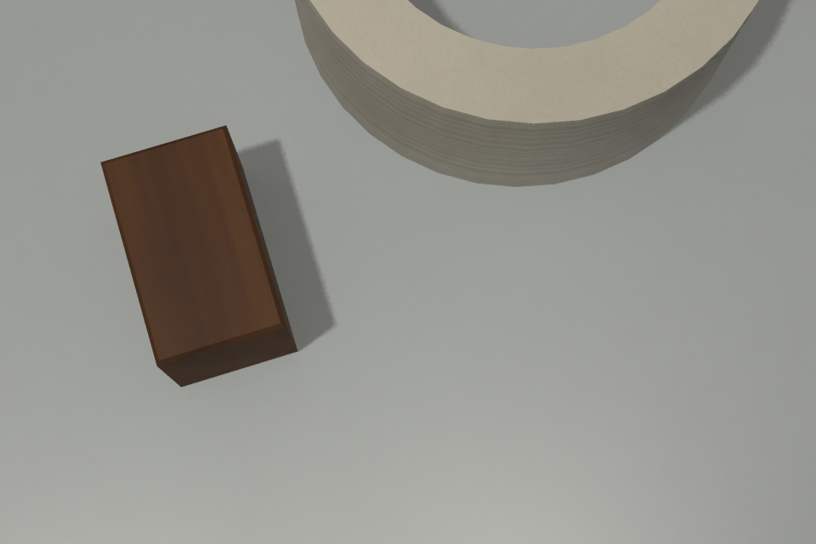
Prompt: How far would I have to move to get from the point at (91, 411) to the block at (198, 257) in a straight line in m? Just the number.
Response: 0.053

Prompt: Work out whether the point at (303, 42) or the block at (198, 257) is the more distant one.
Response: point at (303, 42)

Prompt: Report the point-to-point distance between the point at (371, 116) and the point at (575, 489). (Unit: m) Just the number.
Response: 0.097

Prompt: What's the depth to the point at (411, 42) in m? Just the number.
Response: 0.295

Prompt: Please estimate how far the point at (120, 70) lies from the point at (303, 42). (Unit: m) Just the number.
Response: 0.045

Prompt: Quick sanity check: the point at (120, 70) more than 0.7 meters out from the camera?
Response: no

Prompt: From this vantage point, how far off is the point at (510, 37) in m? Just the number.
Response: 0.347

